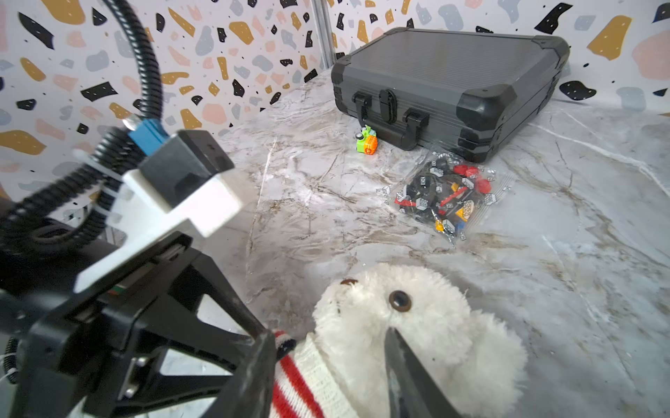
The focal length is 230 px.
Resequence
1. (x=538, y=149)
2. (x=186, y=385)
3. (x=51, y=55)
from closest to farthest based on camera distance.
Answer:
(x=186, y=385) < (x=538, y=149) < (x=51, y=55)

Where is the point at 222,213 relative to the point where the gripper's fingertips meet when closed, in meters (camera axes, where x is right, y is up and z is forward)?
(-0.051, 0.047, 0.020)

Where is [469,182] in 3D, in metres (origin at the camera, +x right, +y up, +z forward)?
(0.177, 0.028, 0.297)

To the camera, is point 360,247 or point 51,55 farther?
point 51,55

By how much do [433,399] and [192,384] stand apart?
0.488ft

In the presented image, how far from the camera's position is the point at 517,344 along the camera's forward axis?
152mm

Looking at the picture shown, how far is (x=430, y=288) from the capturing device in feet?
0.559

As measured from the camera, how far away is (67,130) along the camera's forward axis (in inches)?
18.82

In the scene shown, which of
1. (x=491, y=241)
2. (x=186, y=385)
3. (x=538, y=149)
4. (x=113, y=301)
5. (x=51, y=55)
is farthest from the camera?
(x=51, y=55)

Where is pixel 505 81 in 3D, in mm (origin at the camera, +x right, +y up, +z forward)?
(226, 151, 302)

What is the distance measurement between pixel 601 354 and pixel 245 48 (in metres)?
0.807

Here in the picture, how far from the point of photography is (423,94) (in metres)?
0.342

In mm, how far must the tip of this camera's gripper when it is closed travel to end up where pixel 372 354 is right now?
75

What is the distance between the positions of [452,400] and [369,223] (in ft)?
0.689

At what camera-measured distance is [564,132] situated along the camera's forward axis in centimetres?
35.8

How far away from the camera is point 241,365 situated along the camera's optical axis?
2.91 inches

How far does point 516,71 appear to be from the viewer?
31.1 cm

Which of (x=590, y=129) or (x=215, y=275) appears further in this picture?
(x=590, y=129)

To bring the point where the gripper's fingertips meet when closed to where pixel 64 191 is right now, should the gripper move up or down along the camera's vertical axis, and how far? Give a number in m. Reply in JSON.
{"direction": "up", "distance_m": 0.057}

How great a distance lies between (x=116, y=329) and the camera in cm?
11.0

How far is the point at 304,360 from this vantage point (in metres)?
0.159

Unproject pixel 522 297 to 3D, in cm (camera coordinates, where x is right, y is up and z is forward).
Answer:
(19.1, -8.5, 23.4)

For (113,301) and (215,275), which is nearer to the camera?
(113,301)

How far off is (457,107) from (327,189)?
8.47 inches

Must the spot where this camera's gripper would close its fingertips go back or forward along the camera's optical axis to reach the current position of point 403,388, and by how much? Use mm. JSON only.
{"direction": "back", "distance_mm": 22}

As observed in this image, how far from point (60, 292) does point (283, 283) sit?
8.17 inches

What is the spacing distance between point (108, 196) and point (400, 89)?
14.69 inches
